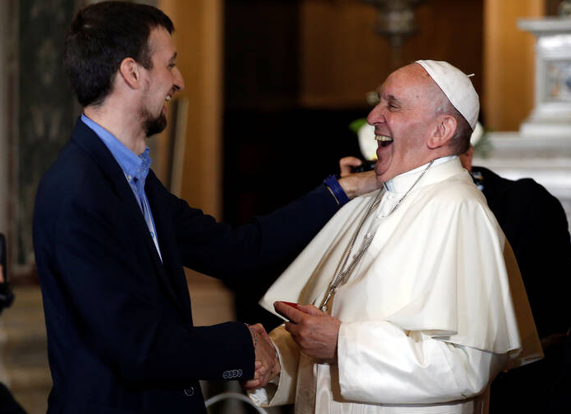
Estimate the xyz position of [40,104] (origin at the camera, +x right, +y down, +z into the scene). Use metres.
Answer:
(-2.04, -0.85, 13.84)

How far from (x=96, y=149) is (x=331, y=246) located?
136 centimetres

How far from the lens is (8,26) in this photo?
13398mm

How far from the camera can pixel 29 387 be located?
11460 millimetres

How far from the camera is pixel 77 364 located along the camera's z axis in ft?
14.0

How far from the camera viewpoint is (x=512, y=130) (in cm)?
1493

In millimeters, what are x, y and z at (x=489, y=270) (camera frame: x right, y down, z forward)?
(553, 172, 4488)

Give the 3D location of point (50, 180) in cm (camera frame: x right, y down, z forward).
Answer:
(-61, -7, 428)

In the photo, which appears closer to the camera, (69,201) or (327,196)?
(69,201)

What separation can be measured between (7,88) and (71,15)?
100cm

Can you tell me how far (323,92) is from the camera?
2064cm

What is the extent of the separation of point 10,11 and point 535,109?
5.16m

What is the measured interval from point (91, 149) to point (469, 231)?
1053mm

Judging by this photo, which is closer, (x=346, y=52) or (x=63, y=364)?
(x=63, y=364)

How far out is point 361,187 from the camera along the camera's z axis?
568 cm

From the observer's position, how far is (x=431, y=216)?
184 inches

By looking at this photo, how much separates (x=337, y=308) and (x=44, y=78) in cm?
941

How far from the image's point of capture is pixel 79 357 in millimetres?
4285

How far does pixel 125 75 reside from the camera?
4.52 meters

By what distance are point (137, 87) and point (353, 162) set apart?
1507mm

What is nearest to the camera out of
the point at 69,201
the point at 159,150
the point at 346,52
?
the point at 69,201

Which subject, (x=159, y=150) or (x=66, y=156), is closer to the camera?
(x=66, y=156)

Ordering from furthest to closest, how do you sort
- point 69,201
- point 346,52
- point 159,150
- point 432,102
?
point 346,52 > point 159,150 > point 432,102 > point 69,201
